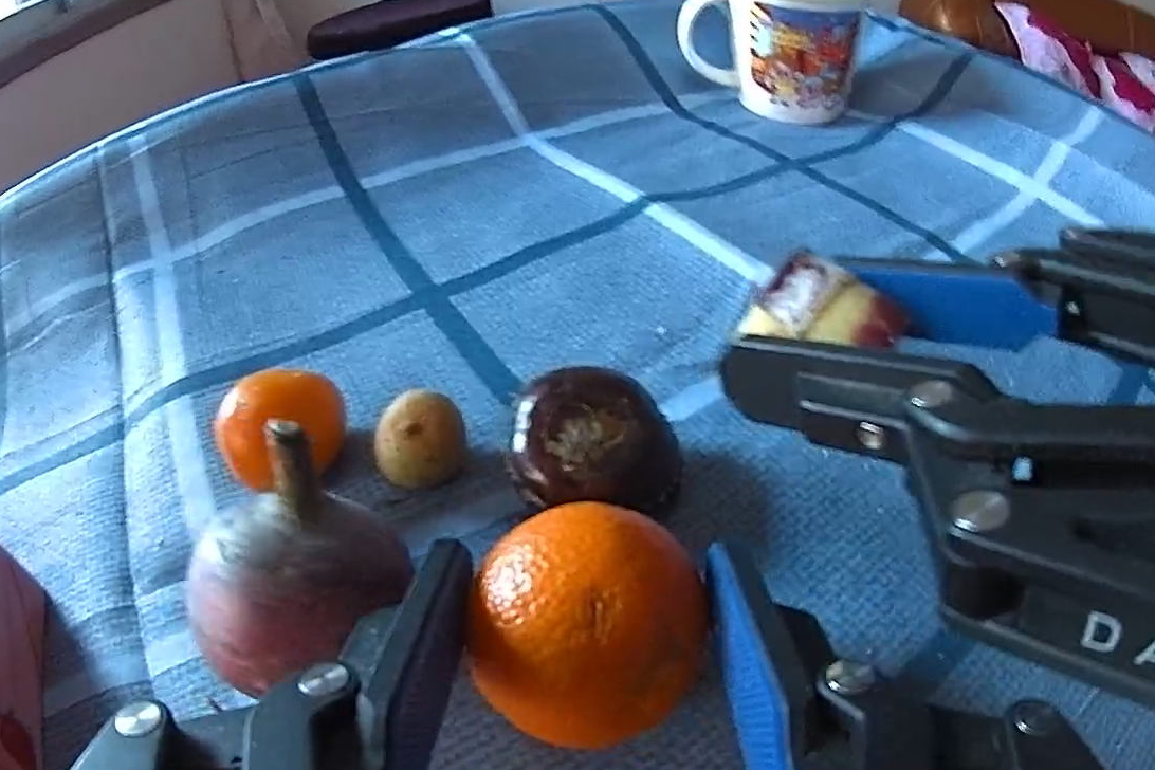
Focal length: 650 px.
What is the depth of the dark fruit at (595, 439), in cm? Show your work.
True size ~ 4.1 cm
Edge pixels: (512, 435), (678, 443)
Size in the image = sqrt((678 - 512)**2 + (443 - 435)**2) = 166 px
Distance = focal length * true size / size in the image = 650 * 4.1 / 166 = 16.1 cm
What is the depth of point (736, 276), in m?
0.24
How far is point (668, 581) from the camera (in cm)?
10.6
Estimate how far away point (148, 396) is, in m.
0.20
